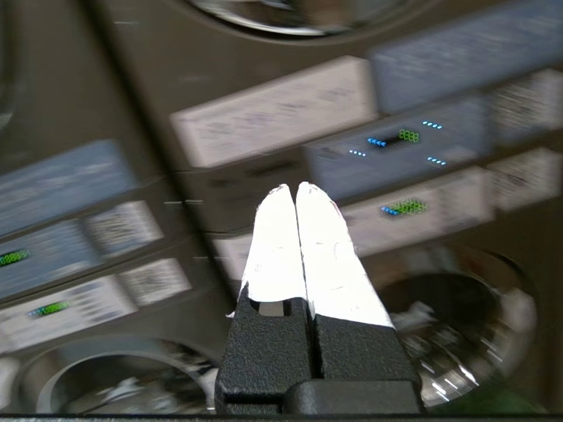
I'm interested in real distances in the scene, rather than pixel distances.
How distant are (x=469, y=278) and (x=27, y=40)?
87.2 centimetres

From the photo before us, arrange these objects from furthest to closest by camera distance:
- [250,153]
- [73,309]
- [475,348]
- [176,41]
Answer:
1. [475,348]
2. [73,309]
3. [250,153]
4. [176,41]

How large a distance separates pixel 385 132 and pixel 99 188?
0.47 metres

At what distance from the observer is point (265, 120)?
0.57m

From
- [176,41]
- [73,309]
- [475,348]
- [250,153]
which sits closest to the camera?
[176,41]

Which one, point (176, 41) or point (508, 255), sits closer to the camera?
point (176, 41)

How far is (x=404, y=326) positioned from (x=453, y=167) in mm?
378

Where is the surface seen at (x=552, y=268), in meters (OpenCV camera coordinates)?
(0.561, 0.118, 0.820)

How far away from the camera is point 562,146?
0.67 meters

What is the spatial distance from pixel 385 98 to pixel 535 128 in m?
0.27

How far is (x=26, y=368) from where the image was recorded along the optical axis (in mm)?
800

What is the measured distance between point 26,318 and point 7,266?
0.424ft

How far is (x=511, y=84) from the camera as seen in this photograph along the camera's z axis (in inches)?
23.34

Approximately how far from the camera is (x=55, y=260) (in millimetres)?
674

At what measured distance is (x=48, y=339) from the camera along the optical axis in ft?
2.50

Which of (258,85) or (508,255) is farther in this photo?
(508,255)

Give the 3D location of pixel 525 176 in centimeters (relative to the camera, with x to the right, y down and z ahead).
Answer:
(42.0, -6.0, 68.2)

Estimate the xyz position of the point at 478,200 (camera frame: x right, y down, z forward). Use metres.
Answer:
(0.343, -0.019, 0.688)

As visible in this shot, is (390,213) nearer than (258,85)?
No

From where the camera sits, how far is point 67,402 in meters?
0.89

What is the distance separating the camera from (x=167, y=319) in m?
0.79

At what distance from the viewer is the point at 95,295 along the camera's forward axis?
728 mm

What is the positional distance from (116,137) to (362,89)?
389mm
